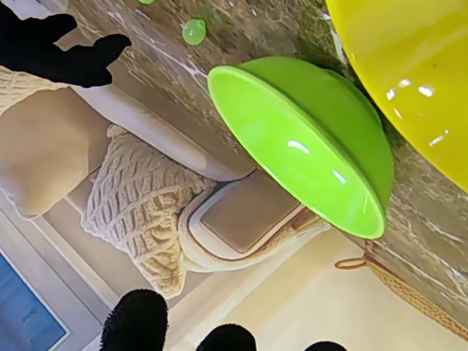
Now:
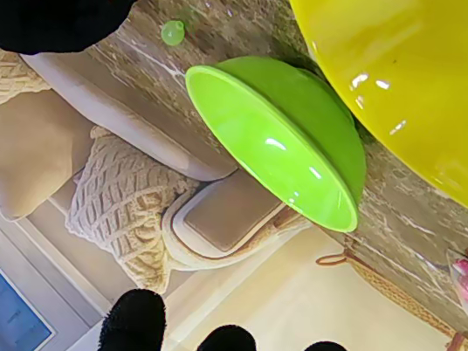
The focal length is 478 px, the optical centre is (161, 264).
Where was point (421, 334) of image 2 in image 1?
[443, 343]
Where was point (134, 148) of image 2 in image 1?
[152, 147]
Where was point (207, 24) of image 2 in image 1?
[230, 23]
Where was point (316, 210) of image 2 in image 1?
[339, 215]
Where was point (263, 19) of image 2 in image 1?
[289, 19]
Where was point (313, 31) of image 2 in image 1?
[351, 34]
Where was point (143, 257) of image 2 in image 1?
[159, 257]
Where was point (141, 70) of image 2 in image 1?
[159, 68]
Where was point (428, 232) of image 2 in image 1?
[455, 239]
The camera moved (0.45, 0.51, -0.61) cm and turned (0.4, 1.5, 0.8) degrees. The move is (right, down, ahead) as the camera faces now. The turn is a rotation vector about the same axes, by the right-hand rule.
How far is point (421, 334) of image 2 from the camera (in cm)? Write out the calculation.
Same point in image 1: (443, 343)
Lens distortion: small
With the camera's turn undone = (443, 343) rotated by (-0.4, -1.5, -0.8) degrees = (428, 341)
Shift in x = 428 - 421 = 7 px, too small to triangulate
Depth ≈ 54.2 cm
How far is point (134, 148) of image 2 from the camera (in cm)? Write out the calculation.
Same point in image 1: (152, 147)
Lens distortion: small
With the camera's turn undone = (152, 147) rotated by (-0.4, -1.5, -0.8) degrees = (138, 151)
Shift in x = 138 - 134 = 4 px, too small to triangulate
Depth ≈ 70.0 cm
